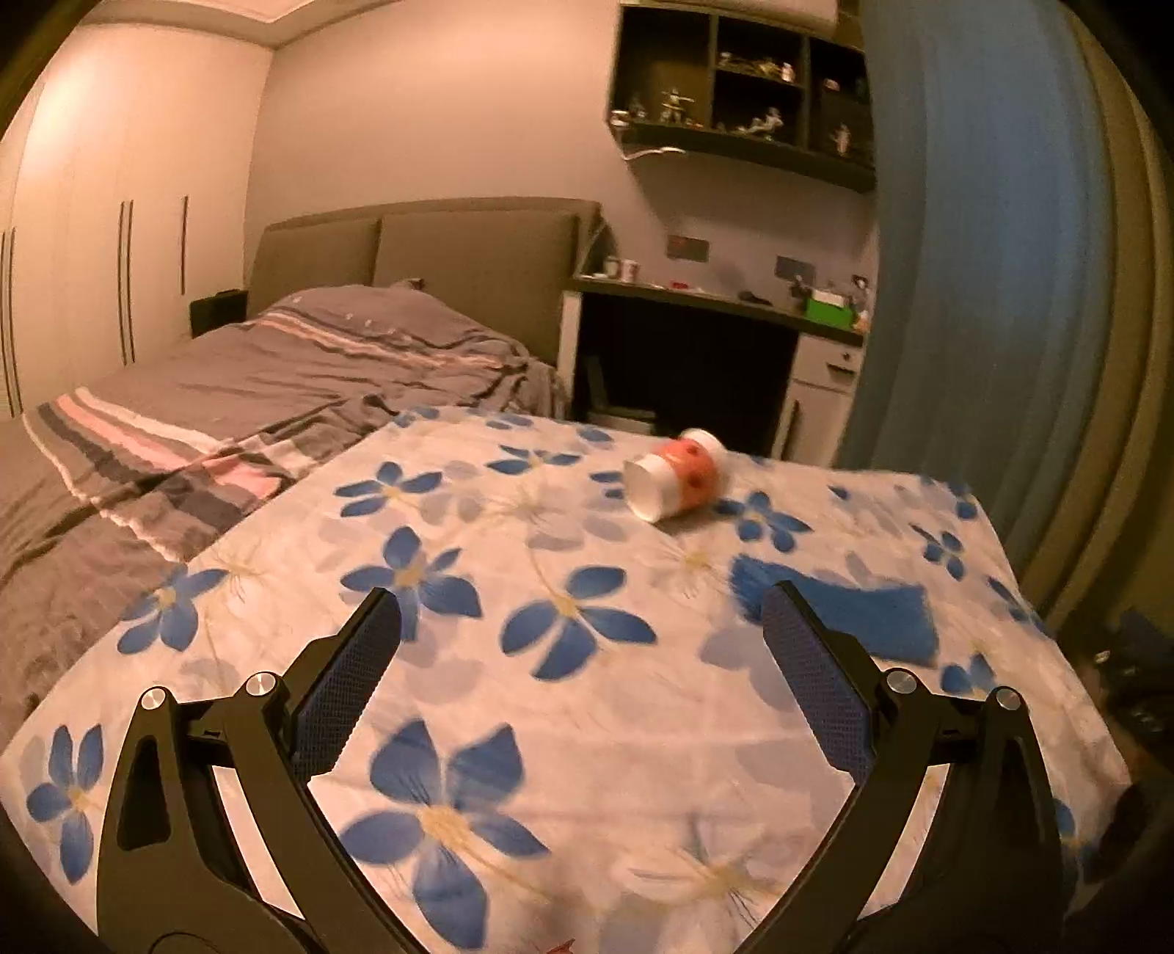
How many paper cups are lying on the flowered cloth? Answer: There is one paper cup lying on it.
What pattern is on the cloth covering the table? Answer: Blue flowers on white
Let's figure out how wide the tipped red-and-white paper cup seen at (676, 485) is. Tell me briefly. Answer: I'd estimate 2.7 in.
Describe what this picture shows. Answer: A two-fingered gripper faces a cloth-covered surface holding a paper cup and a blue cloth, in a bedroom with a bed, a wardrobe, a desk and a curtain.
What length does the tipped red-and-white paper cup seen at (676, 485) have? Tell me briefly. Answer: I make the tipped red-and-white paper cup seen at (676, 485) about 4.1 in.
